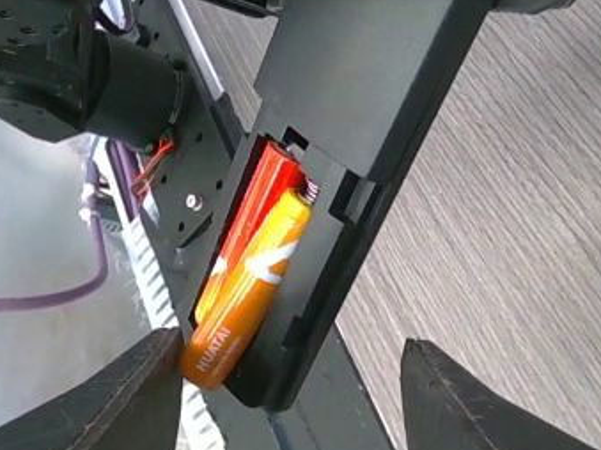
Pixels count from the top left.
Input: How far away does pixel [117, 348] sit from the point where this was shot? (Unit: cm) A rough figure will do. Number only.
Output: 47
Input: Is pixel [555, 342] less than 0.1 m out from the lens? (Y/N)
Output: N
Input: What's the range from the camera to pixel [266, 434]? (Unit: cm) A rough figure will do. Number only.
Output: 36
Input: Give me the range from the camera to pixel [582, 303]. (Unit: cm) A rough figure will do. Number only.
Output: 27
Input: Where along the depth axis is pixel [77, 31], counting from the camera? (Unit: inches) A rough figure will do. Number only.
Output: 14
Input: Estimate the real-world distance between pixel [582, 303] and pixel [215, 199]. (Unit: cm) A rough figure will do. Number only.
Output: 22
